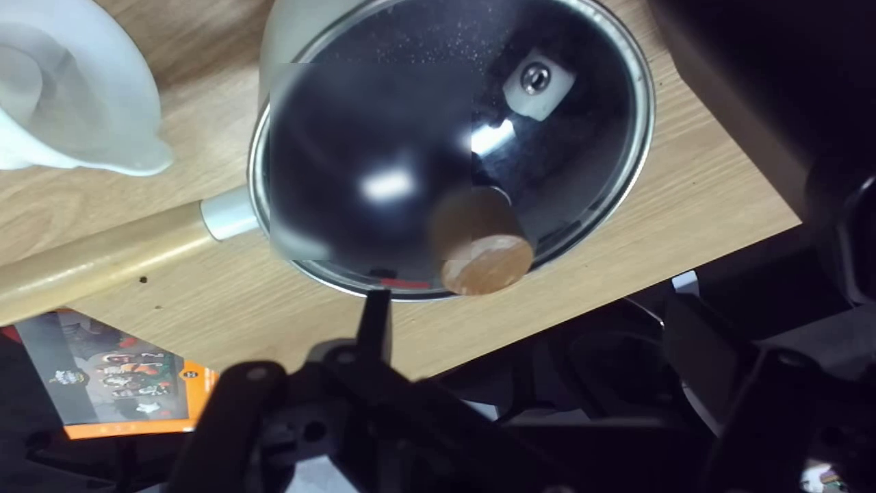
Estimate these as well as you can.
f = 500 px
If you scatter-plot the objects' pixel coordinates on matplotlib's default y-up axes without inverting them, which of the knob or the lid is plotted lower?
Answer: the lid
Going by the picture, should the lid be shifted left or right to make it less off-centre?
Answer: left
With columns numbered from the left edge, is the column shift that would bring the lid to the centre positive or negative?
Answer: negative
